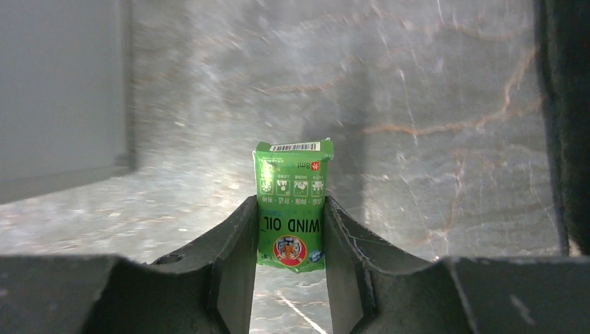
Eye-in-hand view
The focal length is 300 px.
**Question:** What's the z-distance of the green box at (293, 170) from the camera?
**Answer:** Roughly 13.1 centimeters

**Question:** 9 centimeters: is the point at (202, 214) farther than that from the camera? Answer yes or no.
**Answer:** Yes

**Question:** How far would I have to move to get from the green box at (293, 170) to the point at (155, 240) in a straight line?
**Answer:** Roughly 13.0 centimeters

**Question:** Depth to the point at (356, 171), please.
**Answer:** Roughly 18.2 centimeters

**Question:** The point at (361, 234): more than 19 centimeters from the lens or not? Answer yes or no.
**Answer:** No

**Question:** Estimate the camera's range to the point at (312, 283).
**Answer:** Roughly 19.5 centimeters

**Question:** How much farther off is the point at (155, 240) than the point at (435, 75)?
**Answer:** Roughly 3.8 centimeters

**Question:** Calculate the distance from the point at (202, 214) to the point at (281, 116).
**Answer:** Roughly 8.3 centimeters

